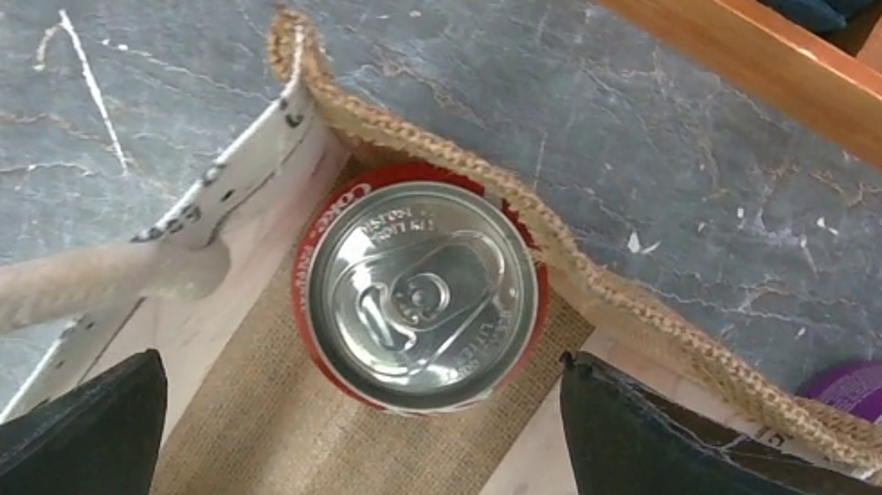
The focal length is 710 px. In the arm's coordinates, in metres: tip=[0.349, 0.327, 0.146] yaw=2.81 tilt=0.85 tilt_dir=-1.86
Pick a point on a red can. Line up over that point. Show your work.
Red can: at (422, 296)
Where the gripper would land: (362, 367)
Gap right in the image: about 0.013 m
Gap up in the image: about 0.016 m
Image right, in the arm's axes = (cos(yaw), sin(yaw)) = (cos(2.81), sin(2.81)) = (-0.946, 0.326)
Image up, in the arm's axes = (-sin(yaw), cos(yaw)) = (-0.326, -0.946)
Move = gap right * image right + gap up * image up = 0.013 * (-0.946, 0.326) + 0.016 * (-0.326, -0.946) = (-0.018, -0.011) m
Target = tip + move = (0.349, 0.327) + (-0.018, -0.011) = (0.331, 0.316) m
Length of the move = sqrt((-0.018)^2 + (-0.011)^2) = 0.021 m
Lined up already (within 0.02 m)? 0.021 >= 0.02, so no
